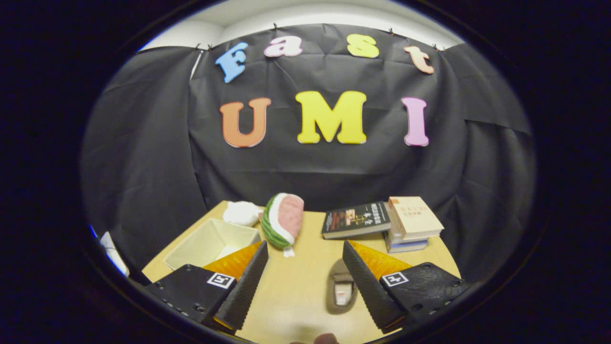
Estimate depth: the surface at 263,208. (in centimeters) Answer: 79.2 centimeters
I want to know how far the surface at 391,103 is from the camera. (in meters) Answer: 0.654 meters
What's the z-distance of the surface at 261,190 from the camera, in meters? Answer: 0.885 meters
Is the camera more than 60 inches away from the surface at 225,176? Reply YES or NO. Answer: NO
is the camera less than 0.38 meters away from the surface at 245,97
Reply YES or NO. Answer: NO
